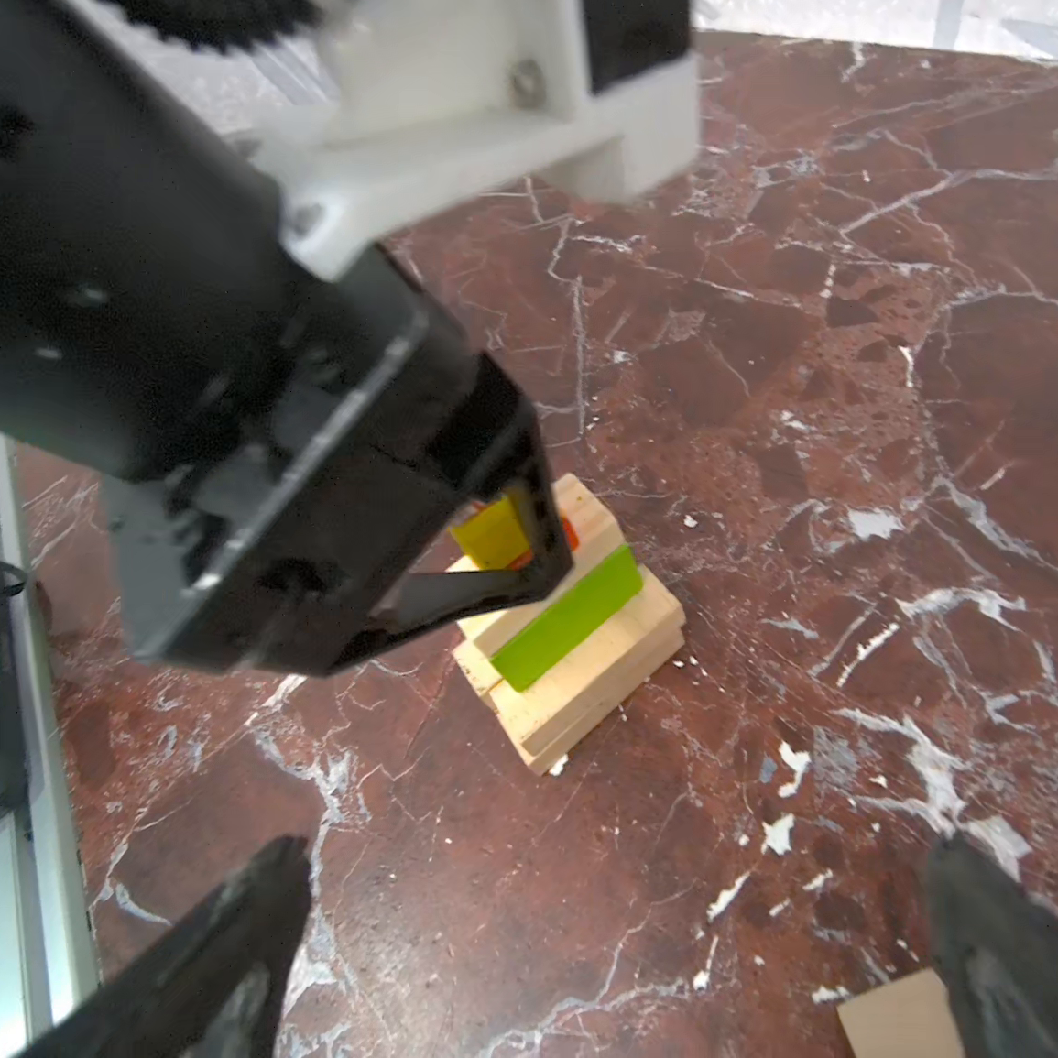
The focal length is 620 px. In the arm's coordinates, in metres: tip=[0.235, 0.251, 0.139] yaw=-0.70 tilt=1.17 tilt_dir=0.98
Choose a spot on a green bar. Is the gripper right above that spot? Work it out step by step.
Green bar: at (605, 586)
Where the gripper would land: (714, 961)
Offset right in the image ≈ -0.021 m
Offset up in the image ≈ 0.103 m
Image right, in the arm's axes = (cos(yaw), sin(yaw)) = (cos(-0.70), sin(-0.70)) = (0.765, -0.644)
Image up, in the arm's axes = (-sin(yaw), cos(yaw)) = (0.644, 0.765)
Move = offset right × image right + offset up × image up = -0.021 × (0.765, -0.644) + 0.103 × (0.644, 0.765) = (0.050, 0.092) m
Goal = tip + move = (0.235, 0.251) + (0.050, 0.092) = (0.285, 0.343) m
Length of the move = √(0.050² + 0.092²) = 0.105 m
Lined up (within 0.02 m)? 0.105 ≥ 0.02, so no
